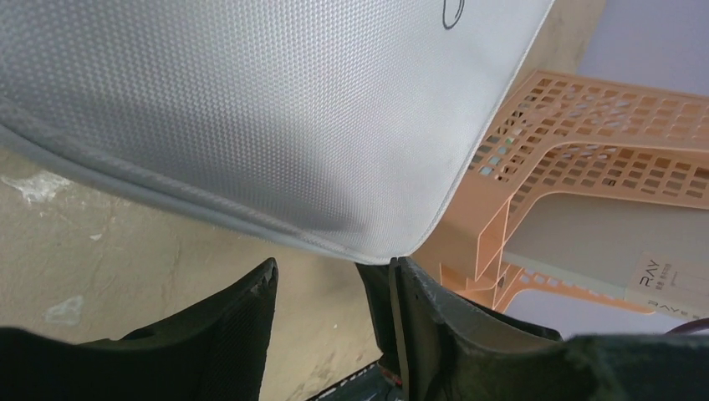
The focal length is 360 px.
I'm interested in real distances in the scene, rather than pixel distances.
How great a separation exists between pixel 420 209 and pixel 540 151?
265mm

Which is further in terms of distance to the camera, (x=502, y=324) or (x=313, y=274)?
(x=313, y=274)

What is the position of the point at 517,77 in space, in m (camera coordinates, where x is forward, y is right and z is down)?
(0.492, 0.218, -0.175)

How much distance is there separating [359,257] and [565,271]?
12.94 inches

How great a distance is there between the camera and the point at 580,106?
455mm

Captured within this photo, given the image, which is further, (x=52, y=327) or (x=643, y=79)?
(x=643, y=79)

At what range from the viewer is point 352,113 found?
14.2cm

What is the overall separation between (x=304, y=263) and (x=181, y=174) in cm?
21.2

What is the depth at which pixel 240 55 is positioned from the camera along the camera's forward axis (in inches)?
4.02

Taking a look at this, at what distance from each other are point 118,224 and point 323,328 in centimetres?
23.8

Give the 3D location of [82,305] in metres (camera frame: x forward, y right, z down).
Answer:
(0.184, -0.144, 0.053)

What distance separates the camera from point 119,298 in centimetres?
19.7

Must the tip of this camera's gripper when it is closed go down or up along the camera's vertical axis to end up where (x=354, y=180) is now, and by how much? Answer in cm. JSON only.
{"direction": "up", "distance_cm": 3.5}

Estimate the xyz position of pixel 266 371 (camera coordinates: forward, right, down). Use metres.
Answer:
(0.326, -0.086, 0.153)

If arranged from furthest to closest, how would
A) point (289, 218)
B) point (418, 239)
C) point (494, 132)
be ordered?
point (494, 132), point (418, 239), point (289, 218)

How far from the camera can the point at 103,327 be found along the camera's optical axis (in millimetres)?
197

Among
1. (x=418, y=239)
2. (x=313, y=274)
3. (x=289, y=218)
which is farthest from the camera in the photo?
(x=313, y=274)

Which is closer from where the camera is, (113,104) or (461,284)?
(113,104)

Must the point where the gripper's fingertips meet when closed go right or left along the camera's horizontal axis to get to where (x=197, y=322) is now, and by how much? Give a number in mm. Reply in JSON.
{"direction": "left", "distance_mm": 29}

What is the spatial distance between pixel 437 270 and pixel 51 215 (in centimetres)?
37.6

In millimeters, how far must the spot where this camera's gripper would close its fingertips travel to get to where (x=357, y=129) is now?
56

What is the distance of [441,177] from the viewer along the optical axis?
8.60 inches

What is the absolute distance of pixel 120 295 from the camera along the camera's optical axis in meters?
0.197

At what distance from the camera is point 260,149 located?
118 millimetres

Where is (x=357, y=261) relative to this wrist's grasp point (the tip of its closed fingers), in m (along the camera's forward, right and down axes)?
(0.041, 0.006, 0.005)

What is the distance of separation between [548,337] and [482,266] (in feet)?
0.672

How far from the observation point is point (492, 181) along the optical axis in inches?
15.16
